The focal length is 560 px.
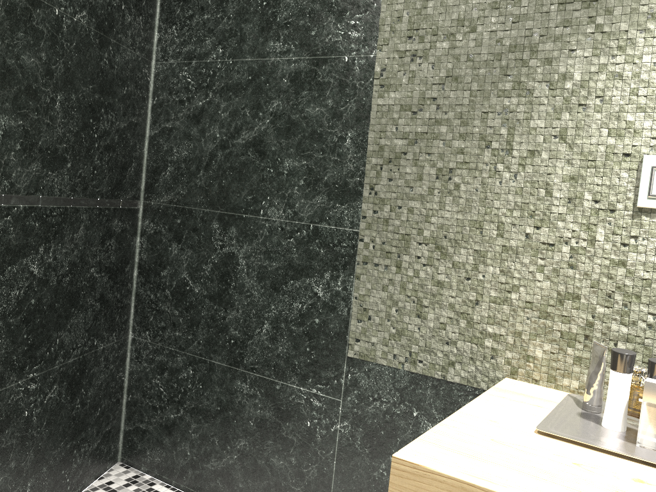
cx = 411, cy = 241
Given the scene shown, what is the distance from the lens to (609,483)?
0.96m

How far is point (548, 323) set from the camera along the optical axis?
4.89 feet

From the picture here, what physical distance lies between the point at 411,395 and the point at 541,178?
74 cm

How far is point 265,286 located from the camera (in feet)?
6.39

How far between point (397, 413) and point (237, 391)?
2.14ft

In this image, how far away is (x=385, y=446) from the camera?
5.65 ft

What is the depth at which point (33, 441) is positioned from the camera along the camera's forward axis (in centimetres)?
174

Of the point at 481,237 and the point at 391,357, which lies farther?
the point at 391,357

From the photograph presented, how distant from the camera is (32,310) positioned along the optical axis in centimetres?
167

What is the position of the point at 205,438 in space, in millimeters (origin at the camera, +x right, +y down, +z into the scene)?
(-767, 729, 2076)

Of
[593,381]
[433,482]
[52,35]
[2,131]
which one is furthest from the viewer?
[52,35]

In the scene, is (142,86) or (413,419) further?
(142,86)

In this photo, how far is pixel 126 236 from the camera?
85.1 inches

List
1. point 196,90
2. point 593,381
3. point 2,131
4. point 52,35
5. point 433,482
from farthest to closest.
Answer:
point 196,90 > point 52,35 > point 2,131 > point 593,381 > point 433,482

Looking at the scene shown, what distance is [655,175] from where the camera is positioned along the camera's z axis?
1.36 m

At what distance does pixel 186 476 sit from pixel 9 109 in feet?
4.62

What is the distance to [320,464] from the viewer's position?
1834mm

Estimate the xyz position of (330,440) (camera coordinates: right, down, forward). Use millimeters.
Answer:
(-264, 644, 1816)

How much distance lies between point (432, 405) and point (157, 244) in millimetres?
1286

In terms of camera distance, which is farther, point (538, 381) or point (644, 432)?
point (644, 432)

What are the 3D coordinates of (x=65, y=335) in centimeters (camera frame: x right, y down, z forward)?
(-114, 31, 184)

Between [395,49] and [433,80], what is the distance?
6.7 inches

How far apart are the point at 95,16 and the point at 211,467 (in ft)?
5.27
